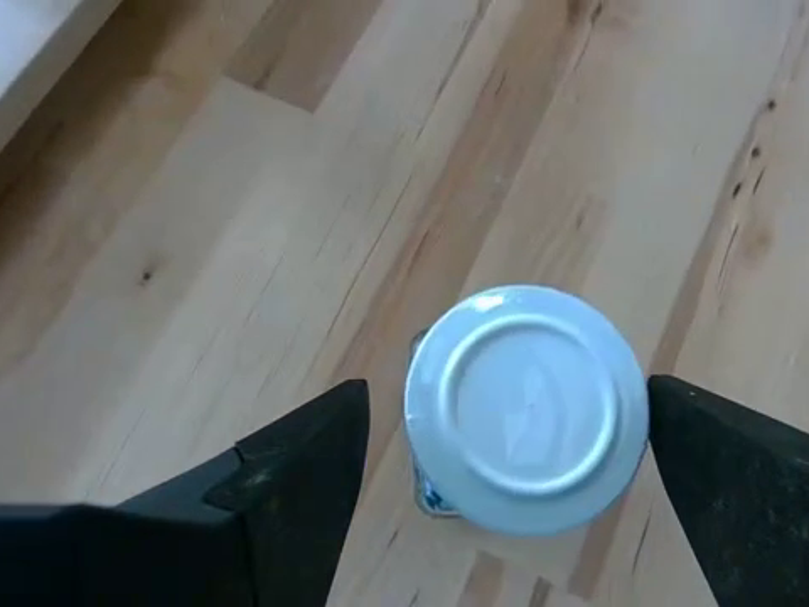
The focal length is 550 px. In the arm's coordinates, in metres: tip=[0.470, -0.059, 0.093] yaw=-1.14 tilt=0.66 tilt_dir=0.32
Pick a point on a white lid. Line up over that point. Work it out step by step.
White lid: pixel (525, 393)
Going straight down, the gripper lands at: (502, 403)
Error right in the picture ≈ 0.002 m
Error up in the picture ≈ 0.000 m
Picture right, in the arm's axes = (cos(yaw), sin(yaw)) = (cos(-1.14), sin(-1.14)) = (0.418, -0.909)
Picture up, in the arm's axes = (-sin(yaw), cos(yaw)) = (0.909, 0.418)
Move = error right × picture right + error up × picture up = 0.002 × (0.418, -0.909) + 0.000 × (0.909, 0.418) = (0.001, -0.002) m
New position = tip + move = (0.470, -0.059) + (0.001, -0.002) = (0.471, -0.061) m
Distance to move = √(0.001² + (-0.002)²) = 0.002 m
Lined up already (within 0.02 m)? 0.002 < 0.02, so yes
